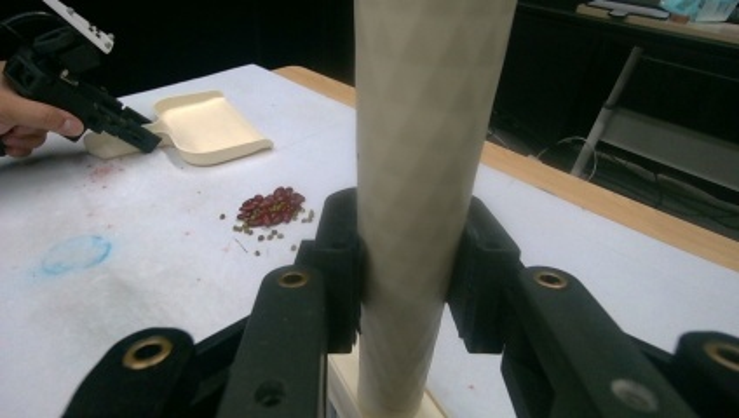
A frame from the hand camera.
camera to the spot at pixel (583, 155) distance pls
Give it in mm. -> About 1490 millimetres.
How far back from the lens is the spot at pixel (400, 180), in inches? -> About 2.7 inches.
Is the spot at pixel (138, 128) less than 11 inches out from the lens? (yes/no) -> No.
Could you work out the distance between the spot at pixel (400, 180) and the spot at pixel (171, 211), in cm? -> About 35.2 centimetres.
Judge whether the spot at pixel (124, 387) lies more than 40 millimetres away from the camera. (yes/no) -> Yes.
